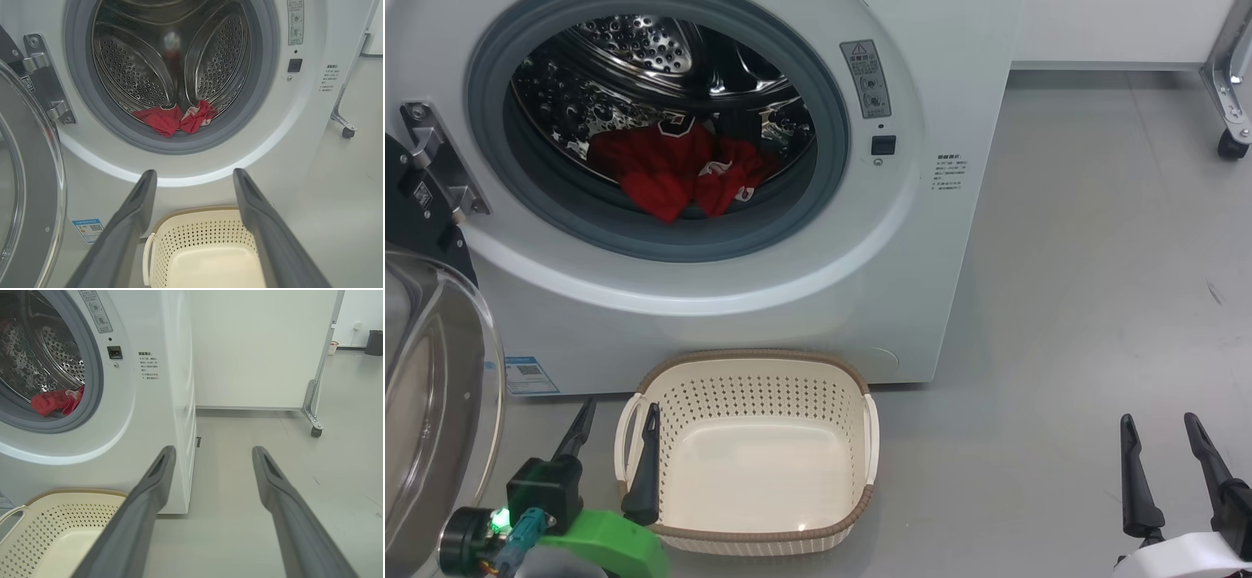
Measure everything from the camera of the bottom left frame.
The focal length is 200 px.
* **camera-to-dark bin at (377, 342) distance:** 275.2cm
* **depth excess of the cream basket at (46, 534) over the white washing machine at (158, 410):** 12.3cm
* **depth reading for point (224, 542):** 52.3cm
